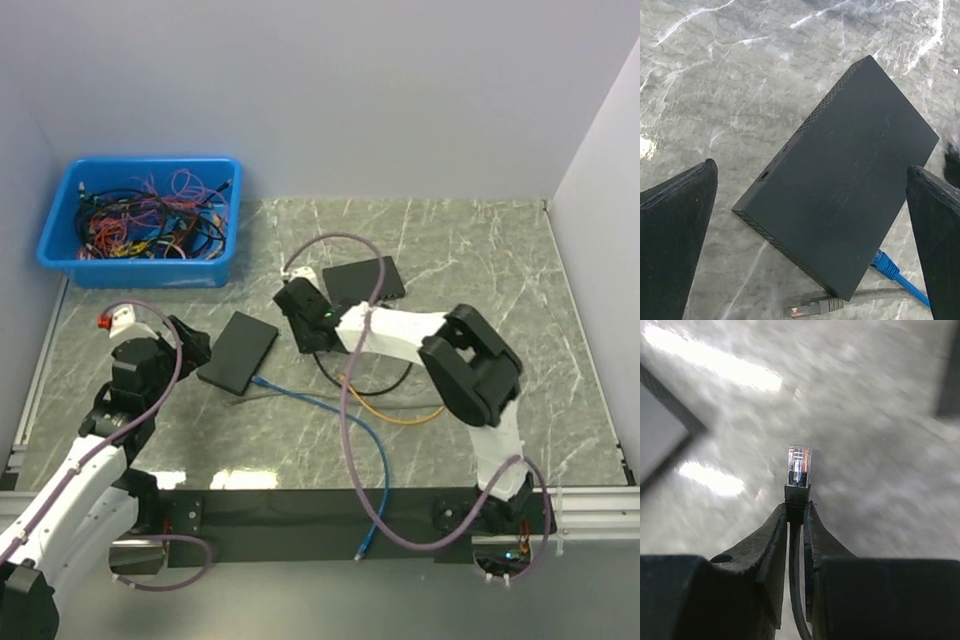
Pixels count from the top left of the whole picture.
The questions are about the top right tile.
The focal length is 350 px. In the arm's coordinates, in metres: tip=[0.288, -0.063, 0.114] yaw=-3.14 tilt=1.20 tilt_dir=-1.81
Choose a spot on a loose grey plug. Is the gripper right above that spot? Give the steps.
Loose grey plug: at (809, 305)
Going straight down, the gripper lands at: (736, 187)
Gap right in the image: about 0.057 m
Gap up in the image: about -0.079 m
Image right, in the arm's axes = (cos(yaw), sin(yaw)) = (cos(-3.14), sin(-3.14)) = (-1.000, -0.002)
Image up, in the arm's axes = (-sin(yaw), cos(yaw)) = (0.002, -1.000)
Move = gap right * image right + gap up * image up = 0.057 * (-1.000, -0.002) + (-0.079) * (0.002, -1.000) = (-0.057, 0.079) m
New position = tip + move = (0.288, -0.063) + (-0.057, 0.079) = (0.231, 0.016) m
Distance to move = sqrt((-0.057)^2 + 0.079^2) = 0.097 m
Lined up (within 0.02 m)? 0.097 >= 0.02, so no
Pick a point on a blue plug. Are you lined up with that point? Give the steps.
Blue plug: at (887, 269)
Going straight down, the gripper lands at: (736, 187)
Gap right in the image: about 0.118 m
Gap up in the image: about -0.056 m
Image right, in the arm's axes = (cos(yaw), sin(yaw)) = (cos(-3.14), sin(-3.14)) = (-1.000, -0.002)
Image up, in the arm's axes = (-sin(yaw), cos(yaw)) = (0.002, -1.000)
Move = gap right * image right + gap up * image up = 0.118 * (-1.000, -0.002) + (-0.056) * (0.002, -1.000) = (-0.118, 0.056) m
New position = tip + move = (0.288, -0.063) + (-0.118, 0.056) = (0.170, -0.007) m
Distance to move = sqrt((-0.118)^2 + 0.056^2) = 0.131 m
Lined up (within 0.02 m)? 0.131 >= 0.02, so no
